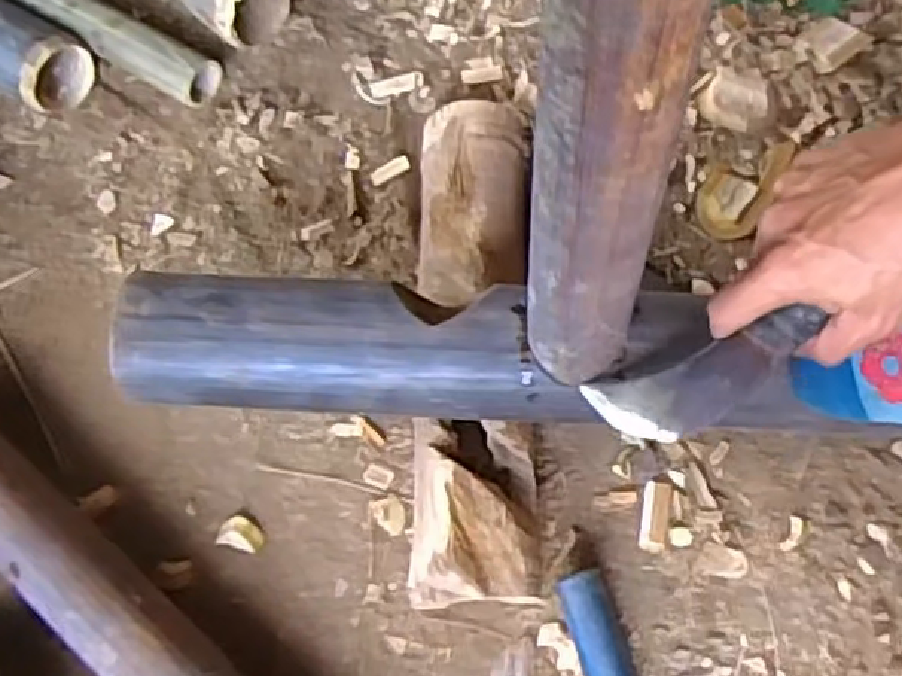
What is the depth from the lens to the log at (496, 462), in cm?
59.9
